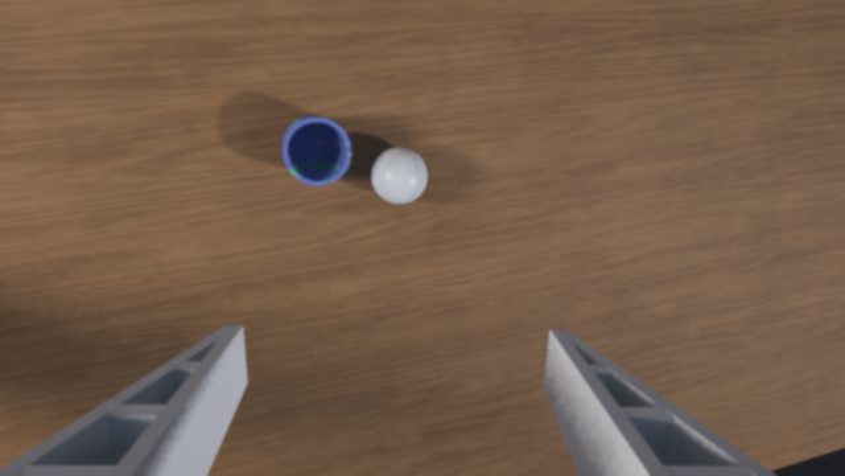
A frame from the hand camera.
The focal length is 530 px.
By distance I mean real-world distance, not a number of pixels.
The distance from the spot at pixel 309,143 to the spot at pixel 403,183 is 79 millimeters.
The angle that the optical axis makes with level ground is 68°.
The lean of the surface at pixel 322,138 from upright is 90°.
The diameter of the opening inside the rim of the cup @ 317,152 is 41 millimeters.
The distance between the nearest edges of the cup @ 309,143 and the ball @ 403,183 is 21 millimeters.
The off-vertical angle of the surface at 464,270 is 90°.
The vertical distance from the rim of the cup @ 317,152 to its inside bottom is 37 millimeters.
